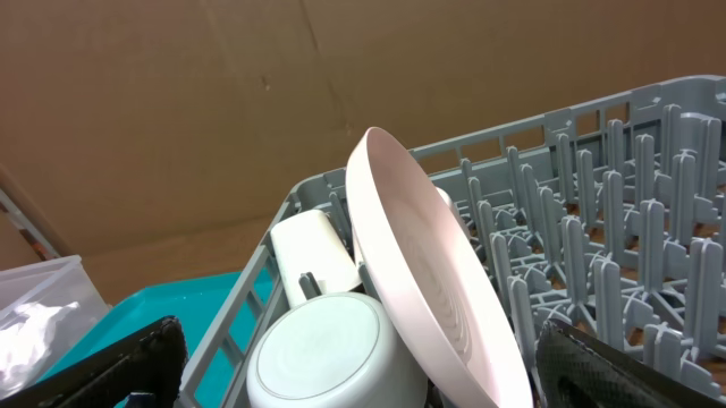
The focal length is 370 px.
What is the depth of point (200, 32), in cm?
57.3
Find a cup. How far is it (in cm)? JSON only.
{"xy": [312, 249], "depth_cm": 34.0}
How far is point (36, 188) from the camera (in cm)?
81.1
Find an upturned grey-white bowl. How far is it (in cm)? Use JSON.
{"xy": [323, 363], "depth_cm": 20.8}
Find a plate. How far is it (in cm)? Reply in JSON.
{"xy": [431, 272], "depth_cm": 25.9}
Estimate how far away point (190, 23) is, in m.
0.568
